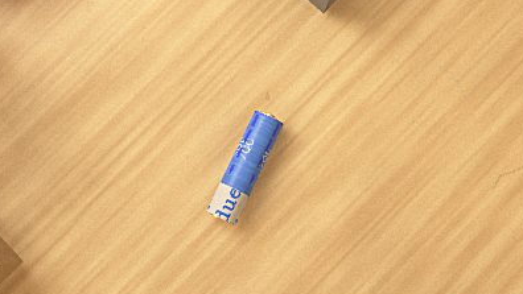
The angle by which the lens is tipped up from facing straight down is 5°.
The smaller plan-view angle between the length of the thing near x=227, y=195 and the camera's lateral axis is 64°.
